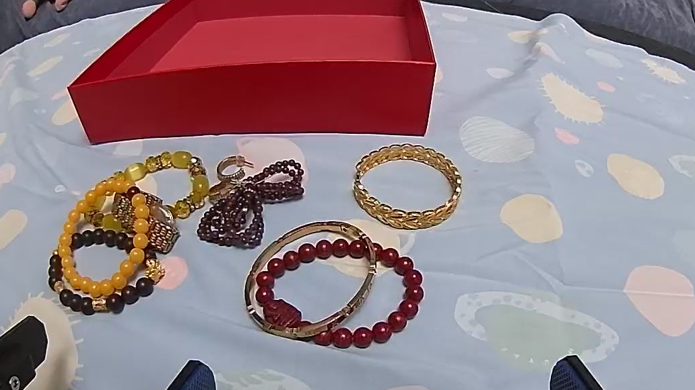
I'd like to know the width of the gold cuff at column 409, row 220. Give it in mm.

56 mm.

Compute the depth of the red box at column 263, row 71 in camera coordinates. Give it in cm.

21.0 cm.

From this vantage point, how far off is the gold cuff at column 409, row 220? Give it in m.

0.198 m.

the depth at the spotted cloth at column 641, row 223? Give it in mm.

212 mm.

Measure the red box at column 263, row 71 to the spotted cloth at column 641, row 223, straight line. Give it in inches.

9.2 in.

